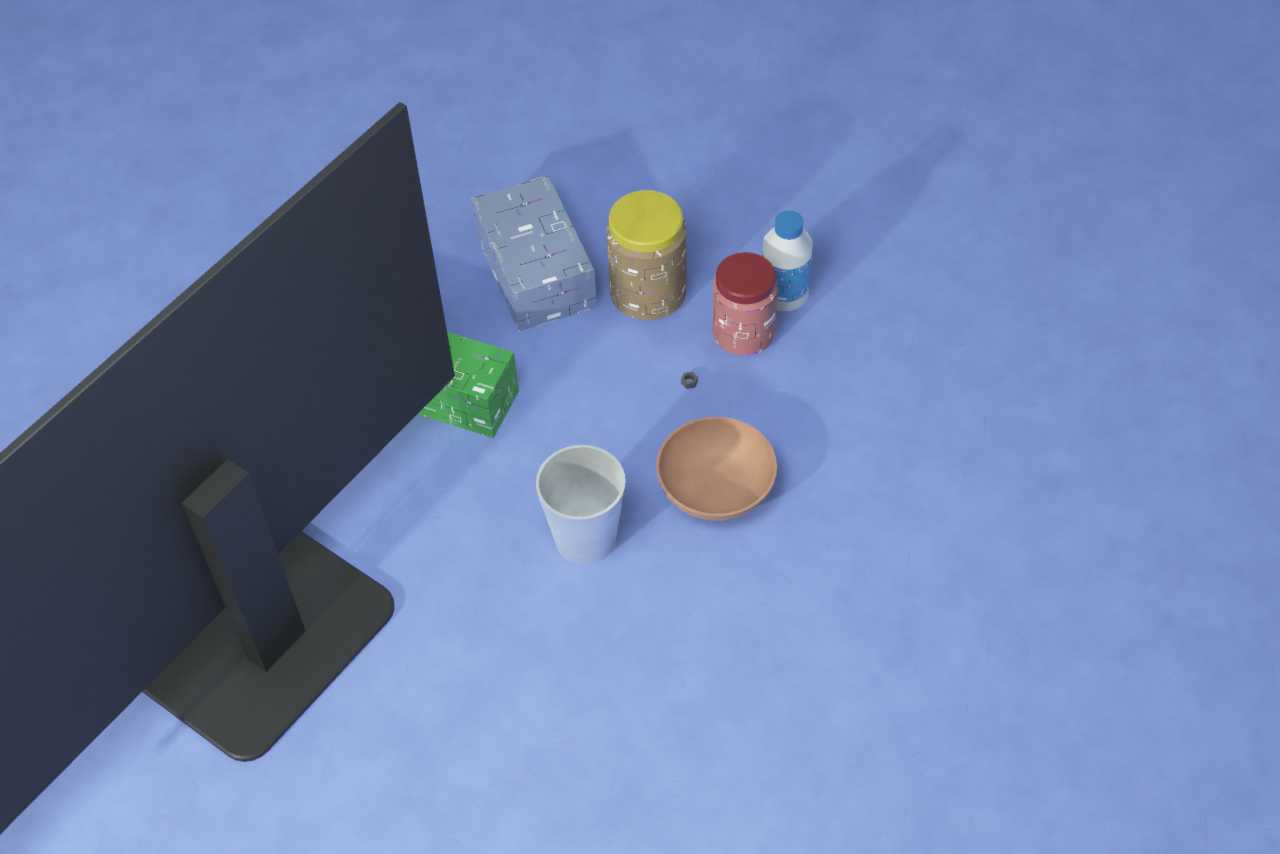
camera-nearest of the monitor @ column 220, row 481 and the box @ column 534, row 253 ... the monitor
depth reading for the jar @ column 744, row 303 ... 1.84 meters
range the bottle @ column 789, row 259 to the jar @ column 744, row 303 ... 0.08 meters
